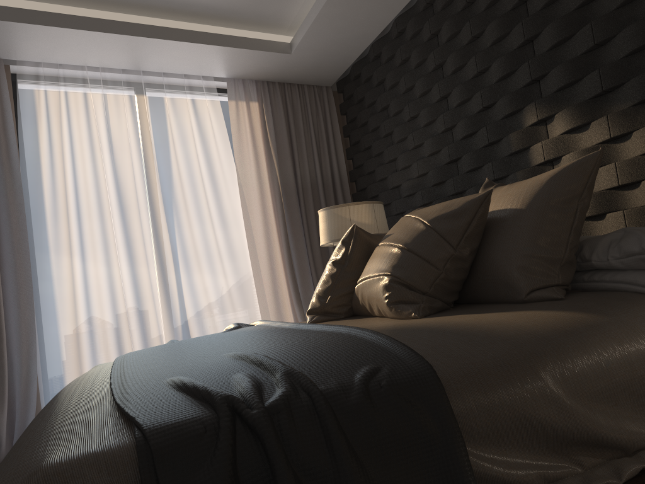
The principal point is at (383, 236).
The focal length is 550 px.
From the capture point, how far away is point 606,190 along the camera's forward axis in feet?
7.77

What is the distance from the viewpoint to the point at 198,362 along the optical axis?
1.37 meters

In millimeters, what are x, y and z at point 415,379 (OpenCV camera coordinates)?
(64, 287, 1113)

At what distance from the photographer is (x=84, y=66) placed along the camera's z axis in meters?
3.86

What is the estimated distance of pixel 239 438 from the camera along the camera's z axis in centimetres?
94

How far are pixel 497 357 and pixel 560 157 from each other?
1599 mm

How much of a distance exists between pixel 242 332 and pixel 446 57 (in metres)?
2.11

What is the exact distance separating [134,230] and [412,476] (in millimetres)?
3415

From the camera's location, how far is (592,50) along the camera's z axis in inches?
93.1

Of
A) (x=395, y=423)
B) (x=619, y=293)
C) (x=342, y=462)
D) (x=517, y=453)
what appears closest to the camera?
(x=342, y=462)

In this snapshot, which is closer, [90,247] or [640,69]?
[640,69]

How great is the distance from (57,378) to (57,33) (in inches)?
84.8

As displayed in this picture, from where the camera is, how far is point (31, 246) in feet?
11.7

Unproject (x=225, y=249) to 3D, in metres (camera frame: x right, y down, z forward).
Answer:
(-1.23, 0.10, 4.32)

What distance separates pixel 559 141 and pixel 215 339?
1.73 metres

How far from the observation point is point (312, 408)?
1.02 m

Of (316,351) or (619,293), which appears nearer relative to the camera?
(316,351)

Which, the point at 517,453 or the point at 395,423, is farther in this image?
the point at 517,453

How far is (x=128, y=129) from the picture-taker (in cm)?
399

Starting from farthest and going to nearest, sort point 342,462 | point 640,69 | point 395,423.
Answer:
point 640,69 → point 395,423 → point 342,462

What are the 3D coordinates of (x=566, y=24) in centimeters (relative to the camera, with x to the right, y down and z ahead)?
(81, -93, 244)

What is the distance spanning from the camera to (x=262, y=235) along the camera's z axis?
4.45 metres

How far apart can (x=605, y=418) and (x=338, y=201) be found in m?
3.76
